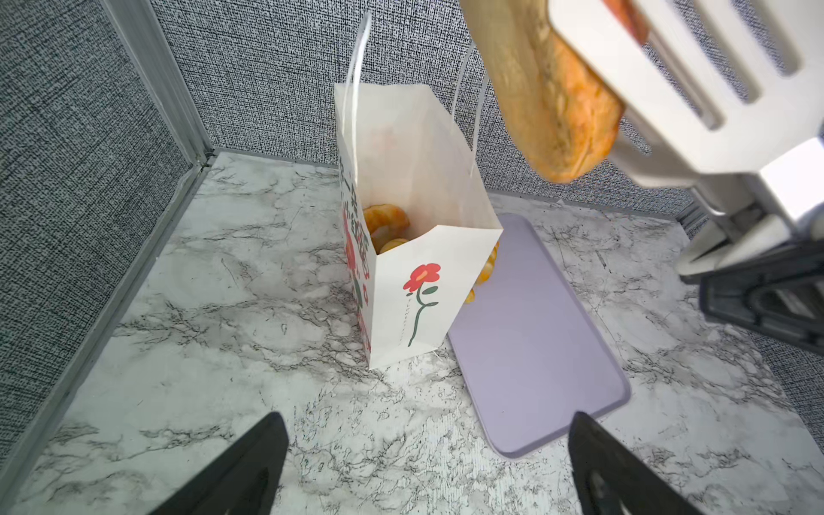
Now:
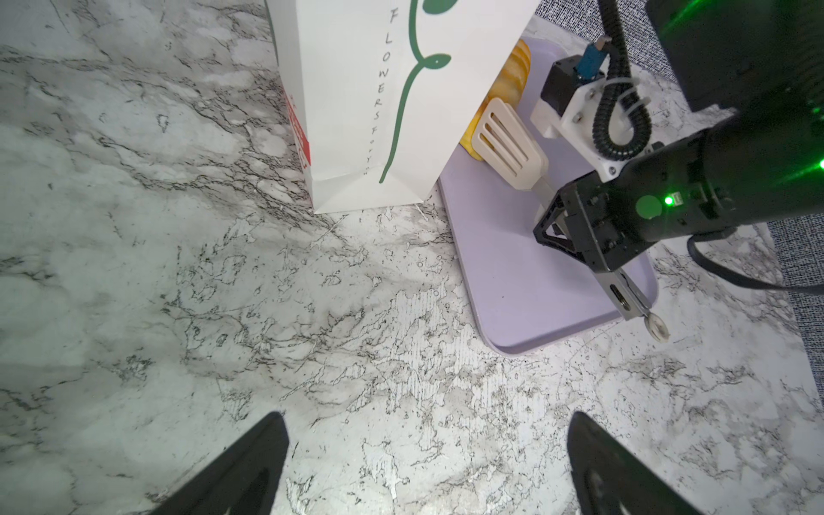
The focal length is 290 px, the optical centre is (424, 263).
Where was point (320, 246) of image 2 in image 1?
[374, 392]
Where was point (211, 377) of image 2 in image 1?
[316, 494]
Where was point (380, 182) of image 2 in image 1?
[408, 346]
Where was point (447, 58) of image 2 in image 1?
[436, 302]
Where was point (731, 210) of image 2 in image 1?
moved
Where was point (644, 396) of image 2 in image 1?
hidden
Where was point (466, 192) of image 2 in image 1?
[467, 336]
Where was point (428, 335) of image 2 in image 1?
[451, 449]
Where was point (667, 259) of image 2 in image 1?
[638, 359]
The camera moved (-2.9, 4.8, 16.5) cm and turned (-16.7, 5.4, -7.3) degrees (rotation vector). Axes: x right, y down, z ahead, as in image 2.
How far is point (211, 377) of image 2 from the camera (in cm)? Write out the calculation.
Match in image 1: (316, 494)
Lens distortion: small, but non-square pixels can throw off triangulation
Depth by eye ≈ 20.9 cm
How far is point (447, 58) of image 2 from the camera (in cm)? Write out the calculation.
Match in image 1: (436, 302)
Lens distortion: small, but non-square pixels can throw off triangulation
Depth by eye ≈ 15.4 cm
